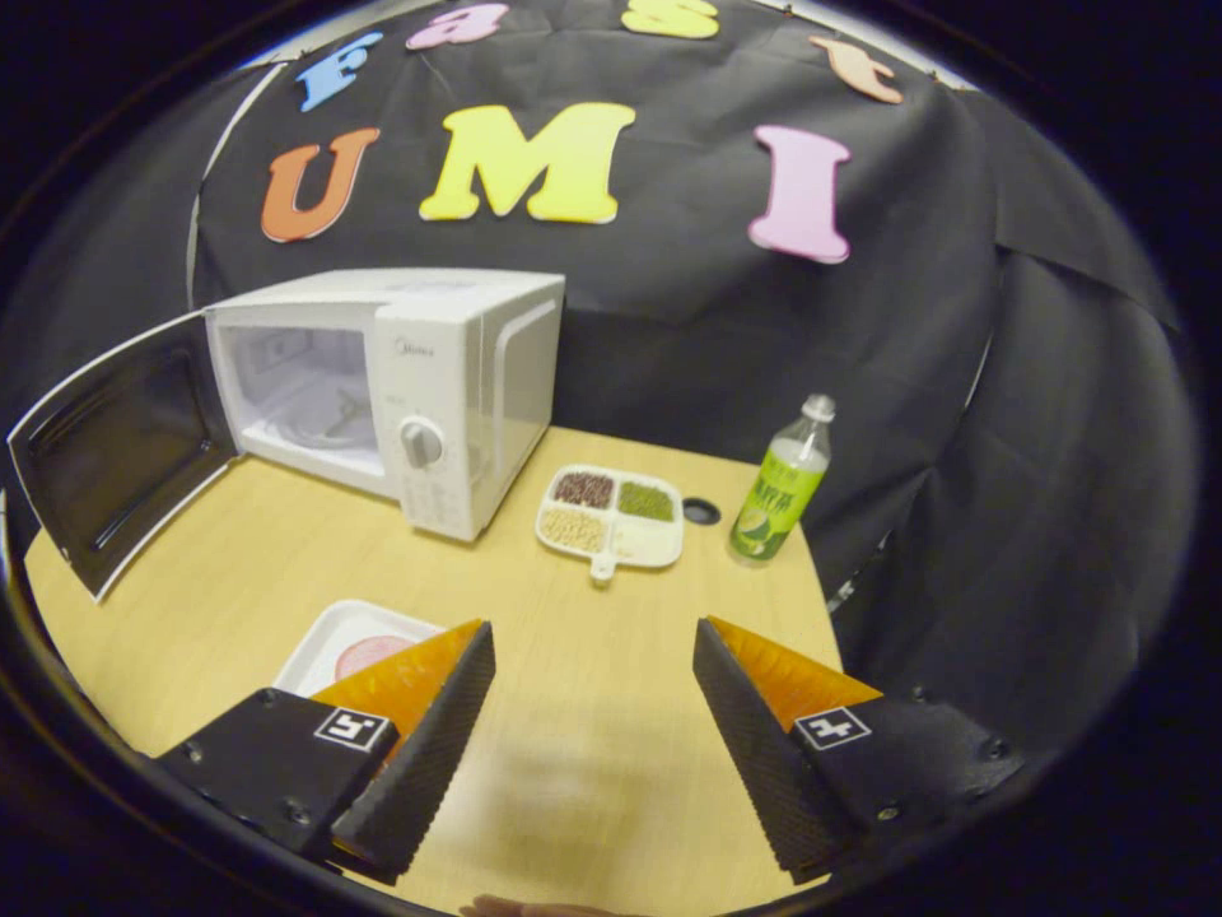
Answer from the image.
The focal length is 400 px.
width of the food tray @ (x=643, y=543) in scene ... 6.3 inches
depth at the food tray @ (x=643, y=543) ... 16.2 inches
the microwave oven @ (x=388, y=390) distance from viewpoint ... 11.3 inches
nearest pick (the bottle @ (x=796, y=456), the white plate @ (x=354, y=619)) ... the white plate
